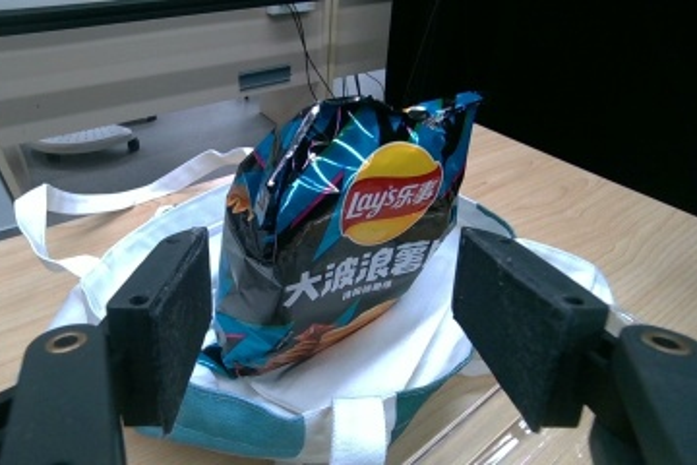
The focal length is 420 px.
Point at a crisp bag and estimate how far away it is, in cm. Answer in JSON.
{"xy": [341, 198], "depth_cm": 19.5}
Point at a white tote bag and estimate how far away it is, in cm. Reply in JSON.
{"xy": [320, 411], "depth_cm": 18.7}
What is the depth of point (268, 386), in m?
0.277
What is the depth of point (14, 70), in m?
1.161
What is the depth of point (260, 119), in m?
2.193
